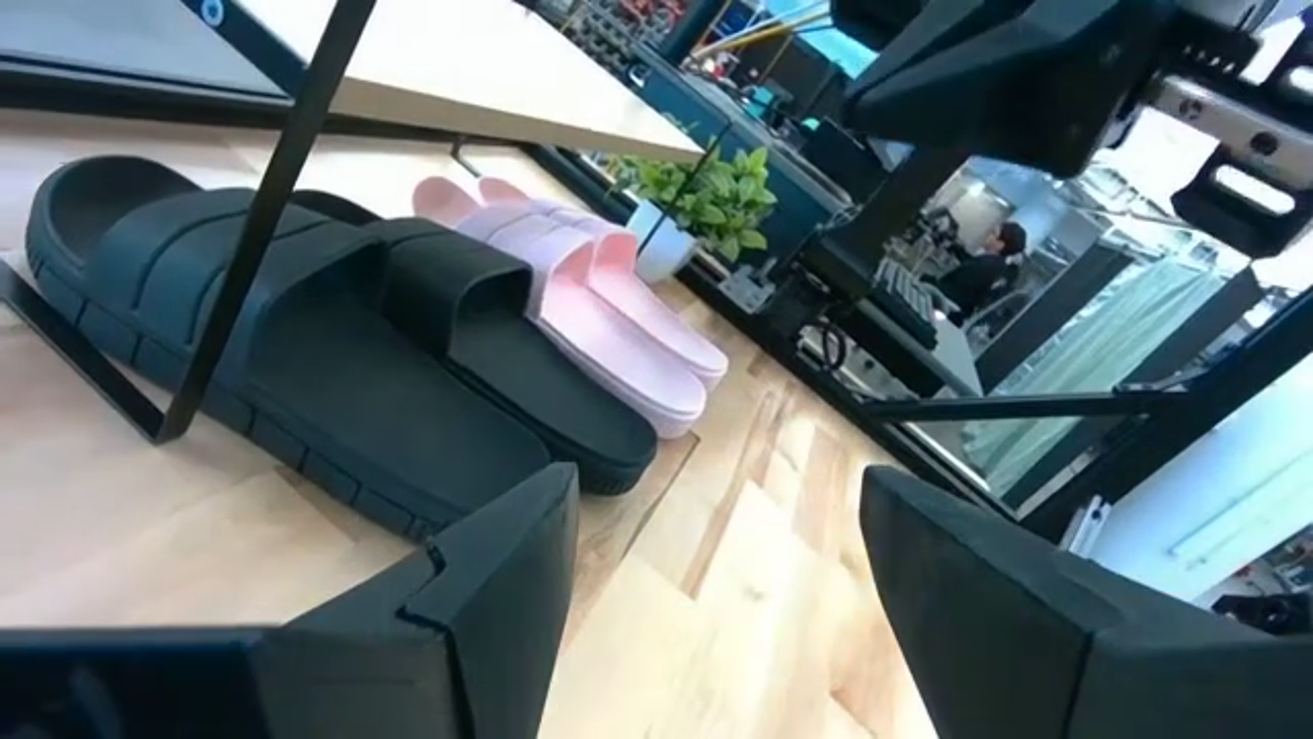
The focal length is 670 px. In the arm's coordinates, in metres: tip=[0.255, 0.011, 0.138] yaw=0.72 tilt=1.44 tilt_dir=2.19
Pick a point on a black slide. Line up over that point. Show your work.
Black slide: at (454, 306)
Spot straight below the gripper: below the picture
Error right in the picture ~ -0.057 m
Error up in the picture ~ 0.214 m
Picture right, in the arm's axes = (cos(yaw), sin(yaw)) = (cos(0.72), sin(0.72)) = (0.752, 0.659)
Picture up, in the arm's axes = (-sin(yaw), cos(yaw)) = (-0.659, 0.752)
Move = error right * picture right + error up * picture up = -0.057 * (0.752, 0.659) + 0.214 * (-0.659, 0.752) = (-0.184, 0.123) m
Goal = tip + move = (0.255, 0.011) + (-0.184, 0.123) = (0.071, 0.134) m
Distance to move = sqrt((-0.184)**2 + 0.123**2) = 0.221 m
Lined up to begin with (within 0.02 m)? 0.221 >= 0.02, so no
